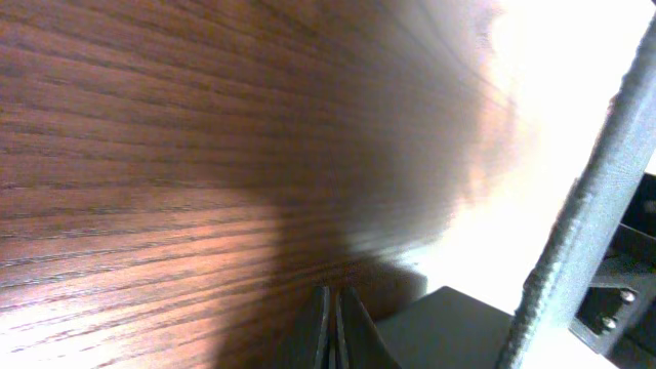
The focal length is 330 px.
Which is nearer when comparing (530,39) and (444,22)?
(444,22)

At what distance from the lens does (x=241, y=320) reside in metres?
0.13

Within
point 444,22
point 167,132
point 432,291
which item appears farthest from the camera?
point 432,291

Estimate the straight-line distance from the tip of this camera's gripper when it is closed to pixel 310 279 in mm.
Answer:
66

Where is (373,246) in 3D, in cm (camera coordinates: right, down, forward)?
(2.5, 3.6, 19.6)

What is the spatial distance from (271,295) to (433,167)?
145 millimetres

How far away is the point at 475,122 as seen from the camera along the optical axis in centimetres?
27.2

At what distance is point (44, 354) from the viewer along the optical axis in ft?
0.28

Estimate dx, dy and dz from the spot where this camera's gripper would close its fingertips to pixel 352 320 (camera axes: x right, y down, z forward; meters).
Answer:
(0.005, -0.005, -0.024)

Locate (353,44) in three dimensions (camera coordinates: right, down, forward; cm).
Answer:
(1.0, -6.2, 14.6)

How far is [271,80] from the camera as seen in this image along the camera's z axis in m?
0.12

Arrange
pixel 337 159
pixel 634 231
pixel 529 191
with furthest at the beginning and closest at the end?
pixel 529 191, pixel 634 231, pixel 337 159

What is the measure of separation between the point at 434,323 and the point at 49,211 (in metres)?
0.22

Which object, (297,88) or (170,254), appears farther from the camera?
(297,88)

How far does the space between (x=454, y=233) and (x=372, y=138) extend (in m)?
0.16

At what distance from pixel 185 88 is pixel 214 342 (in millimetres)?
93

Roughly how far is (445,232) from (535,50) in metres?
0.24

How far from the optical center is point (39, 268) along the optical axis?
0.08m

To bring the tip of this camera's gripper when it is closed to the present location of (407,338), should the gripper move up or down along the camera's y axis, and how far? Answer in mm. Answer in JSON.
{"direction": "down", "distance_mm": 62}

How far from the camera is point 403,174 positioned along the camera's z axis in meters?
0.20

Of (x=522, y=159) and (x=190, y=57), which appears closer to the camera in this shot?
(x=190, y=57)

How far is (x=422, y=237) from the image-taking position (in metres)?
0.25

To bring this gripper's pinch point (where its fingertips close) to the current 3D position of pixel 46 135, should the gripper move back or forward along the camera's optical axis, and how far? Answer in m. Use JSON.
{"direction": "back", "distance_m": 0.018}

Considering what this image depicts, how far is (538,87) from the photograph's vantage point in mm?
401

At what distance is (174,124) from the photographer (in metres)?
0.10

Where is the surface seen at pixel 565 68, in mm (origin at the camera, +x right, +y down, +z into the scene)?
(346, -172, 486)

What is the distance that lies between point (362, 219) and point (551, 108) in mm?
443
